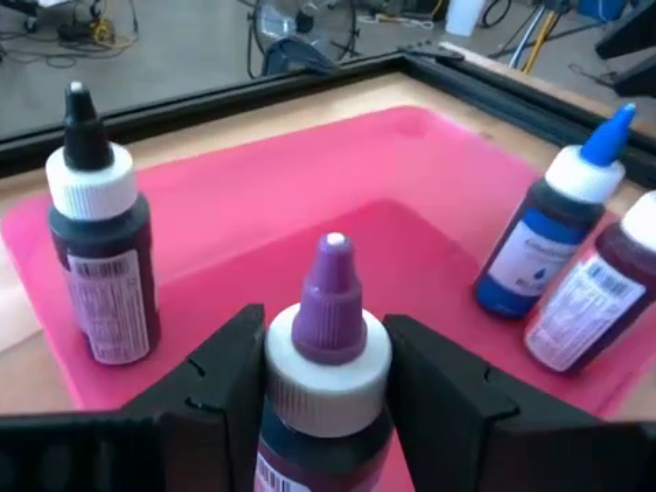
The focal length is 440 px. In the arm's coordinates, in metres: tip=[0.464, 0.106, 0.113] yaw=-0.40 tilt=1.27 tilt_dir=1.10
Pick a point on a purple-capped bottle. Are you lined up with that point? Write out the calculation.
Purple-capped bottle: pixel (325, 369)
Spot straight below the gripper: below the picture
Error right in the picture ~ -0.005 m
Error up in the picture ~ -0.022 m (as if seen from straight overhead; perspective puts the point's pixel above the landing spot)
Picture right, in the arm's axes = (cos(yaw), sin(yaw)) = (cos(-0.40), sin(-0.40)) = (0.921, -0.389)
Picture up, in the arm's axes = (-sin(yaw), cos(yaw)) = (0.389, 0.921)
Move = error right * picture right + error up * picture up = -0.005 * (0.921, -0.389) + (-0.022) * (0.389, 0.921) = (-0.013, -0.018) m
New position = tip + move = (0.464, 0.106) + (-0.013, -0.018) = (0.451, 0.088) m
Length of the move = sqrt((-0.013)**2 + (-0.018)**2) = 0.022 m
Lined up (within 0.02 m)? 0.022 >= 0.02, so no
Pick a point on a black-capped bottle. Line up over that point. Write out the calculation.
Black-capped bottle: pixel (101, 246)
Spot straight below the gripper: below the picture
Error right in the picture ~ -0.071 m
Error up in the picture ~ 0.044 m
Picture right, in the arm's axes = (cos(yaw), sin(yaw)) = (cos(-0.40), sin(-0.40)) = (0.921, -0.389)
Picture up, in the arm's axes = (-sin(yaw), cos(yaw)) = (0.389, 0.921)
Move = error right * picture right + error up * picture up = -0.071 * (0.921, -0.389) + 0.044 * (0.389, 0.921) = (-0.048, 0.068) m
New position = tip + move = (0.464, 0.106) + (-0.048, 0.068) = (0.416, 0.174) m
Length of the move = sqrt((-0.048)**2 + 0.068**2) = 0.083 m
Lined up before the move (within 0.02 m)? 0.083 >= 0.02, so no
